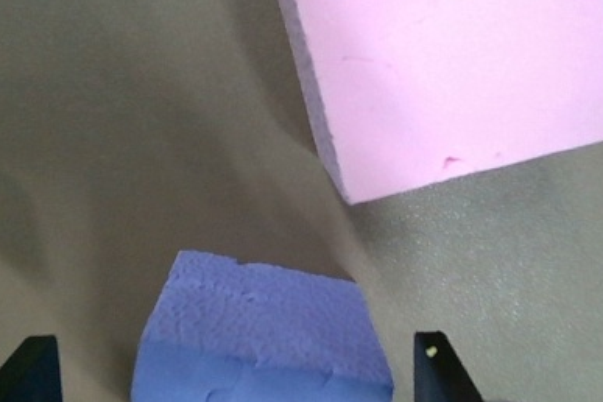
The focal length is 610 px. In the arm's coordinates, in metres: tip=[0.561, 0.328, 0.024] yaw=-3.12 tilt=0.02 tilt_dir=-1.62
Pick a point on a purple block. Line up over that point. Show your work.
Purple block: pixel (259, 385)
Spot straight below the gripper: (238, 341)
Gap right in the image ≈ 0.006 m
Gap up in the image ≈ 0.007 m (measured in the arm's xy plane; from this camera angle, the point appears below the landing spot)
Image right, in the arm's axes = (cos(yaw), sin(yaw)) = (cos(-3.12), sin(-3.12)) = (-1.000, -0.022)
Image up, in the arm's axes = (-sin(yaw), cos(yaw)) = (0.022, -1.000)
Move = gap right · image right + gap up · image up = 0.006 · (-1.000, -0.022) + 0.007 · (0.022, -1.000) = (-0.006, -0.007) m
Goal = tip + move = (0.561, 0.328) + (-0.006, -0.007) = (0.555, 0.321) m
Distance to move = √((-0.006)² + (-0.007)²) = 0.009 m
Already lined up (within 0.02 m)? 0.009 < 0.02, so yes
